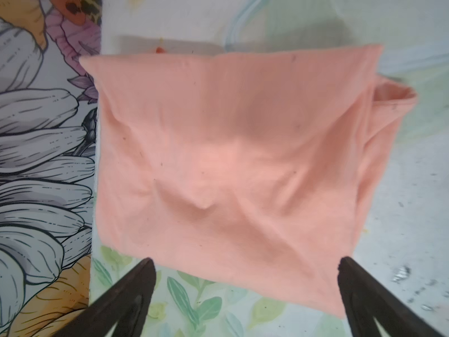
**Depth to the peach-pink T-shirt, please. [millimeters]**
176 millimetres

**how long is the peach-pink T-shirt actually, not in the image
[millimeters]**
283 millimetres

